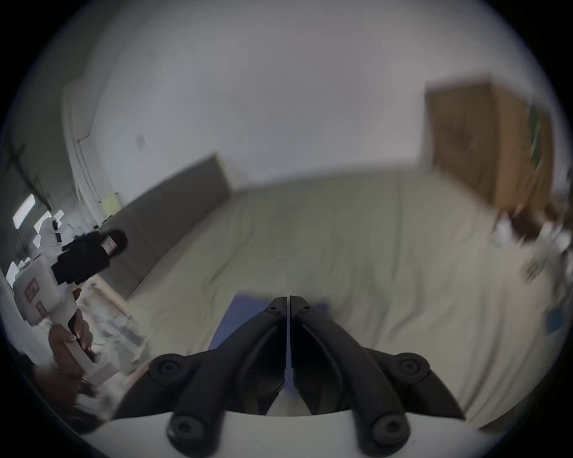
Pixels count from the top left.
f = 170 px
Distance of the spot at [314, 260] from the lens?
16.3 inches.

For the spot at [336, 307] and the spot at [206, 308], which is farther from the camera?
The spot at [206, 308].

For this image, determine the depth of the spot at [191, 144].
48.9 inches.

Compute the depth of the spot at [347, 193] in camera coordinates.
25.4 inches.

